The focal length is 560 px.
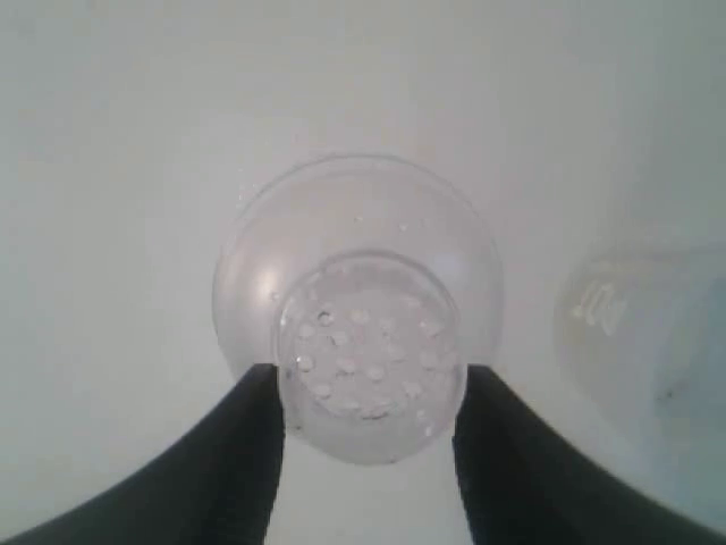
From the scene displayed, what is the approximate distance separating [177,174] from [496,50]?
19.9cm

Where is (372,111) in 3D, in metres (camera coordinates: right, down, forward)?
(0.007, -0.081, 0.333)

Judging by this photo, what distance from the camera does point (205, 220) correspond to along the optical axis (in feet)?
1.069

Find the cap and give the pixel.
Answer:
[361,300]

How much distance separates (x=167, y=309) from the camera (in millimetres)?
325

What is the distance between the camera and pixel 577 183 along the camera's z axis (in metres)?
0.321

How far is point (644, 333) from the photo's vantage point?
0.312 metres

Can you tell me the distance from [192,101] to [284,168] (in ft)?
0.212

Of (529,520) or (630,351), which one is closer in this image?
(529,520)

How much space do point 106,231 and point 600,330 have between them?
0.950 ft

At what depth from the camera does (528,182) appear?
0.320 meters

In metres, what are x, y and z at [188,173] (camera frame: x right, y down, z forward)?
(-0.100, -0.043, 0.327)

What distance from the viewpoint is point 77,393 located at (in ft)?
1.063

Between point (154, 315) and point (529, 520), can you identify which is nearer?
point (529, 520)

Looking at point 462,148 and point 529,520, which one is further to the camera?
point 462,148

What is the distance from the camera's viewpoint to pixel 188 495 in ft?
0.229

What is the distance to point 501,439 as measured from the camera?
88 mm

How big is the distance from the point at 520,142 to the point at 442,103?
50 millimetres
